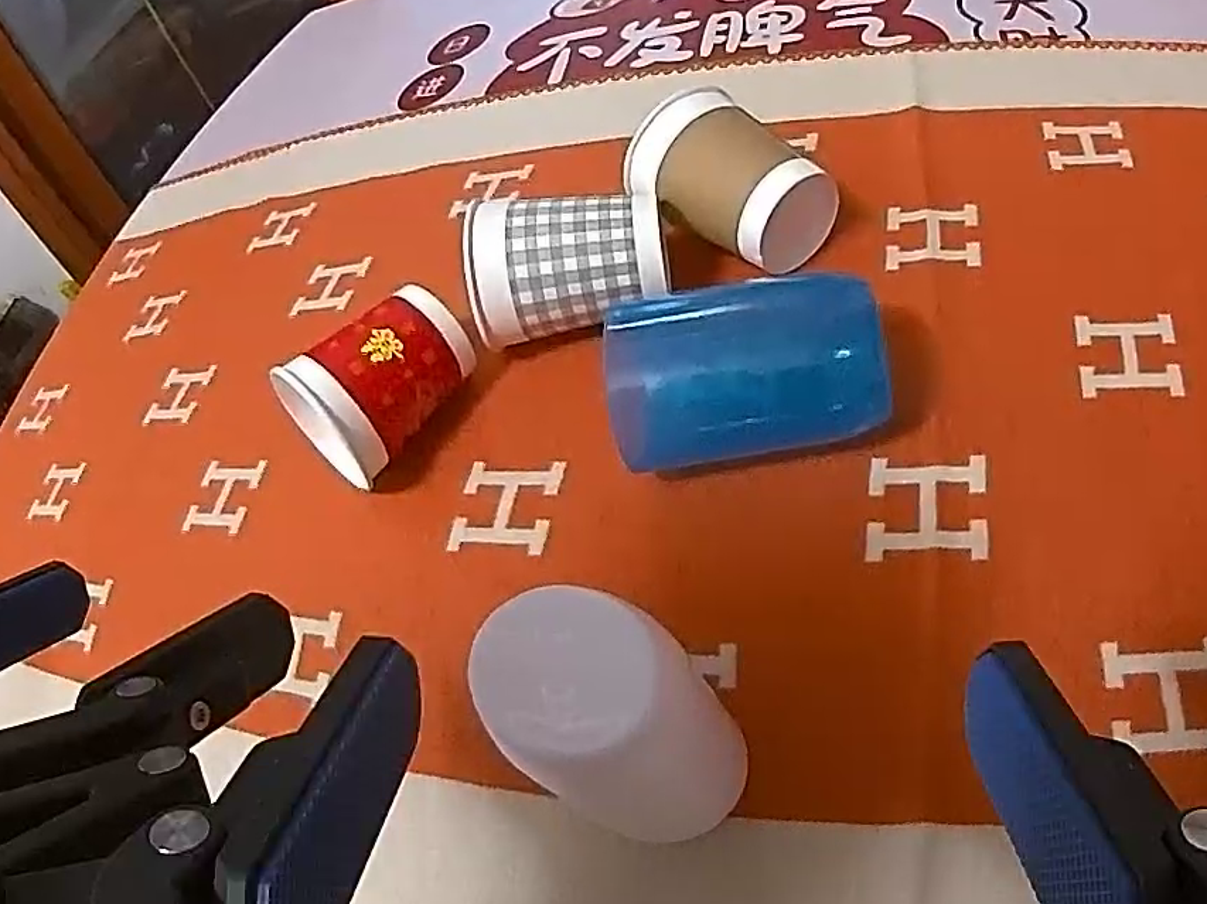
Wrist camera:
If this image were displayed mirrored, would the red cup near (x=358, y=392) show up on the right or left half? Right.
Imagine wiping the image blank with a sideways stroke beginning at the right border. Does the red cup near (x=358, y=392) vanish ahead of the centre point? No.
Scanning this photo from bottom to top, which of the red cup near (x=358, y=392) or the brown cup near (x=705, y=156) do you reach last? The brown cup.
